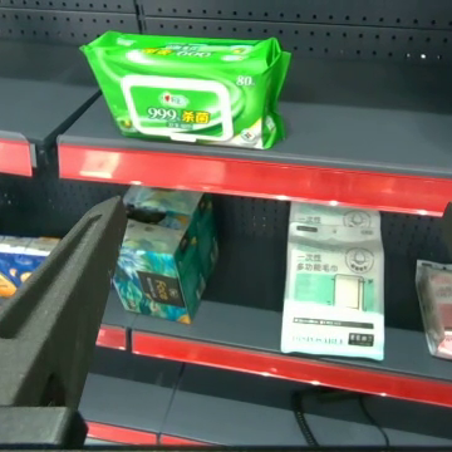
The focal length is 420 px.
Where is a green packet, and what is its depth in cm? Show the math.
Location: (190, 88)
Endpoints: (100, 86), (278, 93)
Size in pixels = sqrt((278 - 100)^2 + (93 - 86)^2) = 178 px
Real size: about 17.7 cm
Distance = focal length * real size / size in pixels = 420 * 17.7 / 178 = 41.8 cm
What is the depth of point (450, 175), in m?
0.414
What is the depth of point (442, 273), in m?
0.757
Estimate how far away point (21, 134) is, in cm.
44.9
